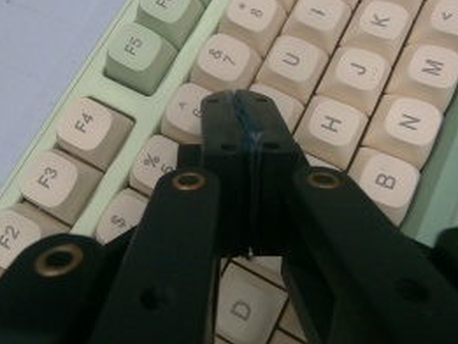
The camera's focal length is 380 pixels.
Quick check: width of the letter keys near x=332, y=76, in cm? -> 1.6 centimetres
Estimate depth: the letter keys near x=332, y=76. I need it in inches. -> 4.5 inches
